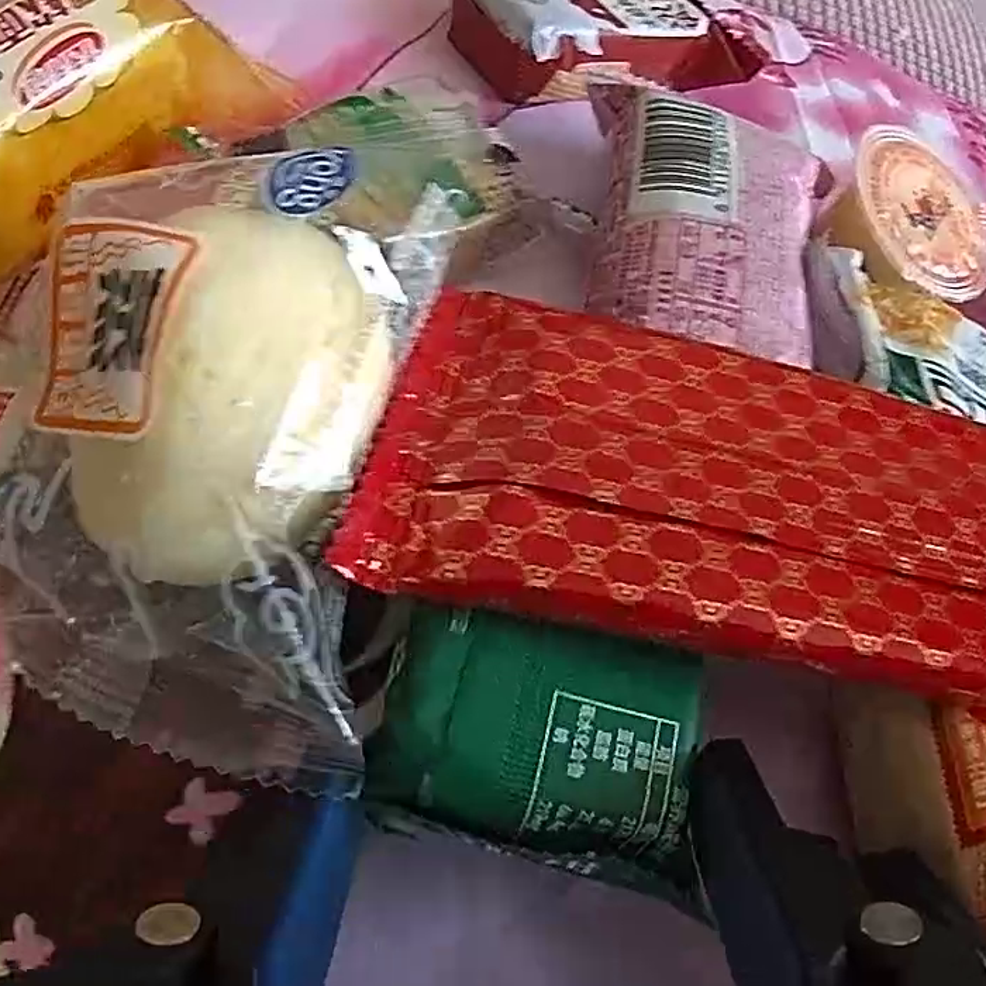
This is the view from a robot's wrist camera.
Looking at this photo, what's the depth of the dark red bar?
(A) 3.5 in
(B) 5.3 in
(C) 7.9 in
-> (C)
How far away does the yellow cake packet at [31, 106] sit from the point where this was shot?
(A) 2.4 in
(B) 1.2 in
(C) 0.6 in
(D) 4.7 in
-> (D)
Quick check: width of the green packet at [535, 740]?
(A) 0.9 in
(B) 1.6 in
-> (B)
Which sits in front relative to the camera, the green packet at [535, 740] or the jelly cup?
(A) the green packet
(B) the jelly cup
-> (A)
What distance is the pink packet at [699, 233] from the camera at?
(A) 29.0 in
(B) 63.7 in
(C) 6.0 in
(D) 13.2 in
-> (C)
